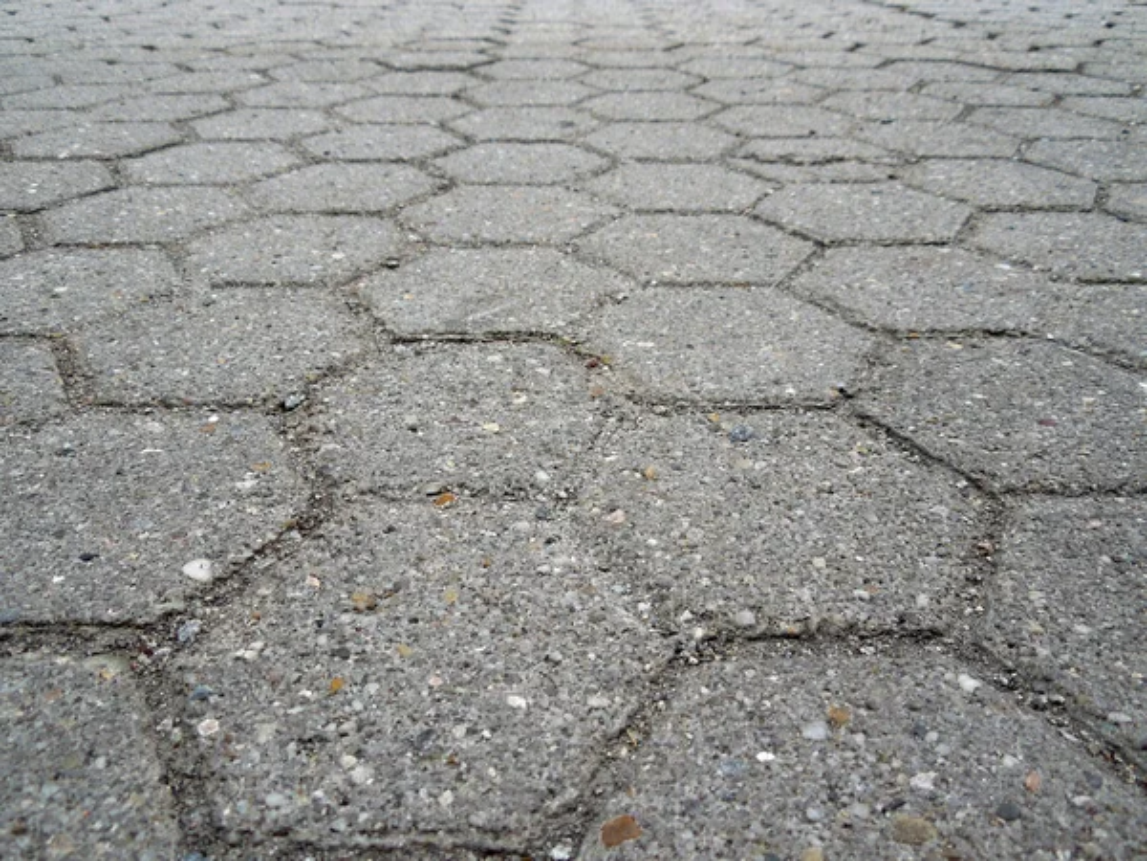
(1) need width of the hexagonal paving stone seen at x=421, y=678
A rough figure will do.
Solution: 0.21 metres
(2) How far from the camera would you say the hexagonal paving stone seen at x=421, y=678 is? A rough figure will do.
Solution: 0.67 metres
